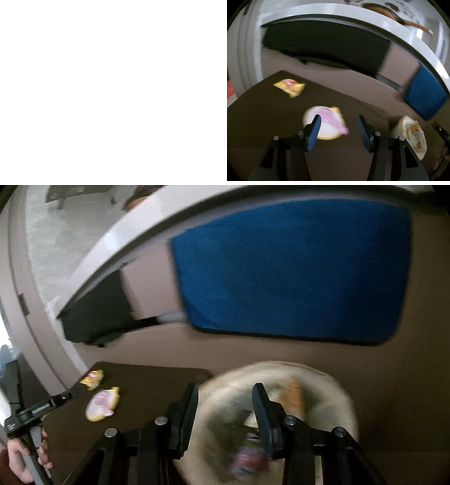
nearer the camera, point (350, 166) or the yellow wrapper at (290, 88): point (350, 166)
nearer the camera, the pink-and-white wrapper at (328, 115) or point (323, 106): the pink-and-white wrapper at (328, 115)
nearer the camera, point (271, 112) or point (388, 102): point (271, 112)
